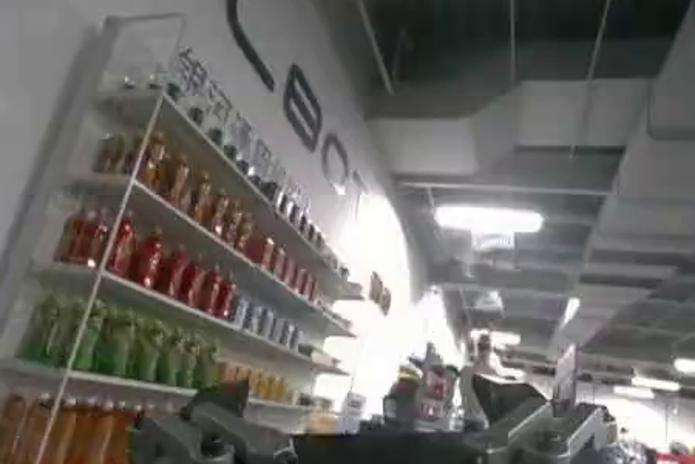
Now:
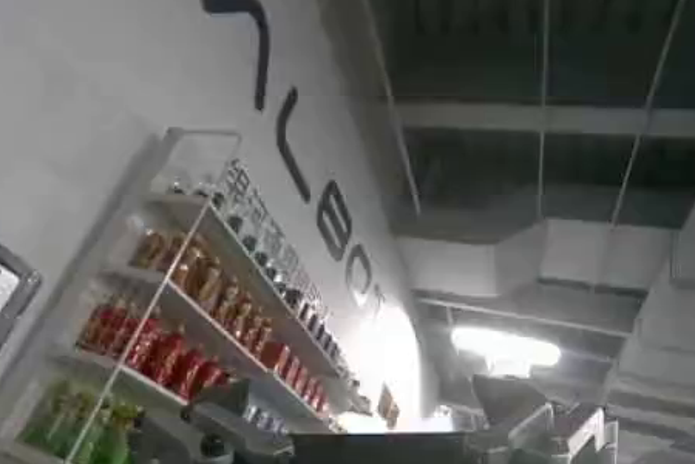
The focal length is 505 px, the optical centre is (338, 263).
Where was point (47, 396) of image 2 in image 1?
[36, 312]
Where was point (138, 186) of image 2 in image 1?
[86, 86]
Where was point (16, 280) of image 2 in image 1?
out of view
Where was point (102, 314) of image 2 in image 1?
[74, 225]
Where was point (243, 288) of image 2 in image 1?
[216, 184]
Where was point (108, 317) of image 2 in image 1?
[81, 227]
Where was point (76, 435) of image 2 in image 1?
[72, 343]
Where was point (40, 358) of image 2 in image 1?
[21, 275]
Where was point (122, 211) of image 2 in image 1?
[74, 114]
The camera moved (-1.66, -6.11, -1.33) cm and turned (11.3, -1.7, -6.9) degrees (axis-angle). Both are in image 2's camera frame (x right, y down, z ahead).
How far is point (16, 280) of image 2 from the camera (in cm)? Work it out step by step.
Match in image 1: out of view, so can't triangulate
Depth by eye: about 62.8 cm
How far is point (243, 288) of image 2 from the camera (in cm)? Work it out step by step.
Match in image 1: (216, 184)
Lens distortion: small
Without the rotation = (216, 184) rotated by (-11.3, 1.7, 6.9) degrees = (238, 271)
Disparity in y = 271 - 288 = -17 px
Pixels from centre = 271 - 263 = 8 px
Depth = (focal length * move down - pixels from centre * move ahead) / disparity = (505 * (-6.11) - 8 * (-1.33)) / (-17) = (-3085.55 - (-10.64)) / (-17) = -3074.91 / (-17) = 180.9 cm
